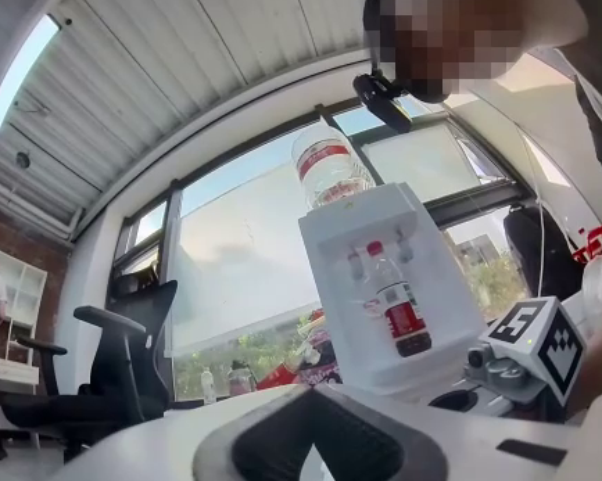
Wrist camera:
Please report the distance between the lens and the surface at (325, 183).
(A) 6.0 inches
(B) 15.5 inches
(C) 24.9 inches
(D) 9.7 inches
(C)
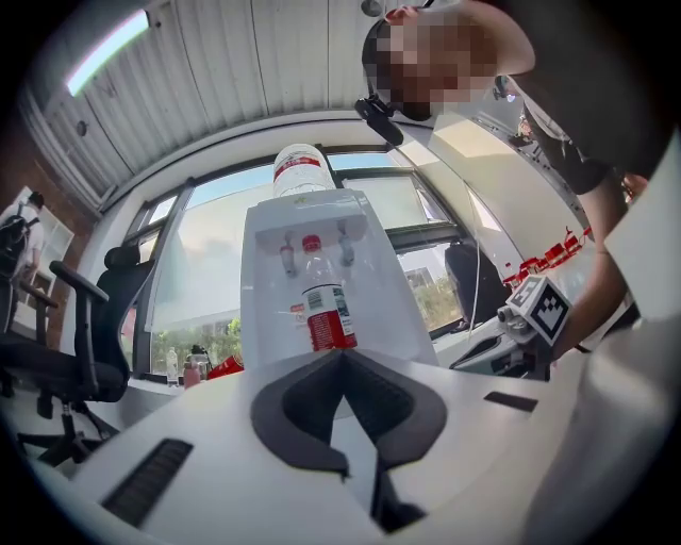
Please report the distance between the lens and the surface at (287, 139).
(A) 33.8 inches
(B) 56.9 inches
(B)
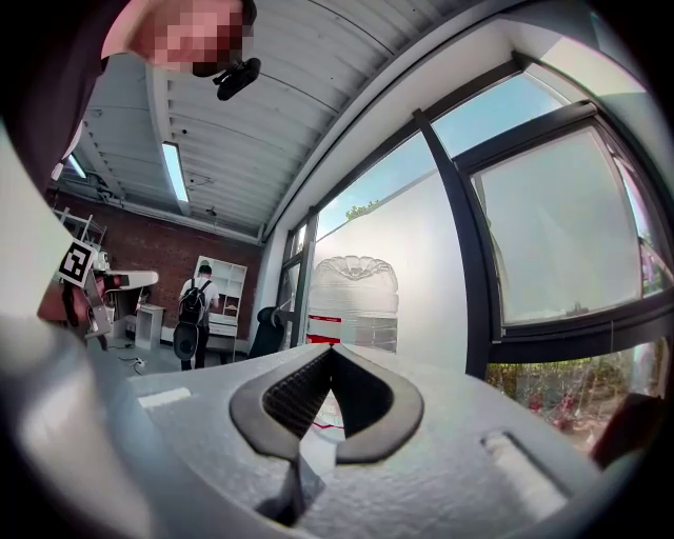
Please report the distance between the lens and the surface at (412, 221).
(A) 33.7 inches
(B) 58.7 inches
(A)
